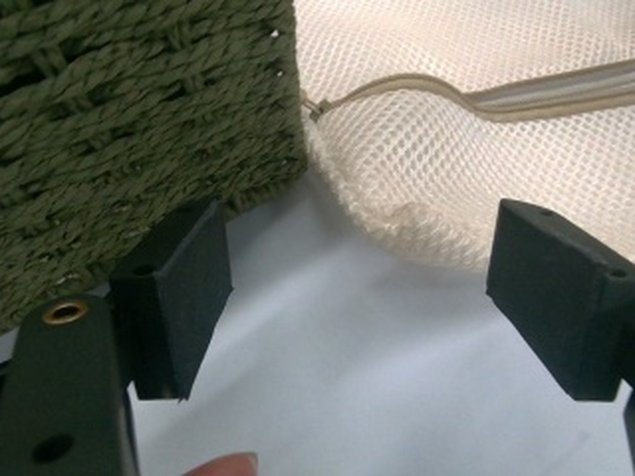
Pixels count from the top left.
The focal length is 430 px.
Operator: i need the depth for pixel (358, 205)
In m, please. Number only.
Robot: 0.122
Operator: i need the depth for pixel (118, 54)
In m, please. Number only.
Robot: 0.090
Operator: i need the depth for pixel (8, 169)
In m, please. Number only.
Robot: 0.095
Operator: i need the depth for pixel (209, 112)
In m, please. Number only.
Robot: 0.115
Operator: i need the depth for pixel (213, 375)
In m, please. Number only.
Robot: 0.128
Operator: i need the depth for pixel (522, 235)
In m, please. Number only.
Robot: 0.088
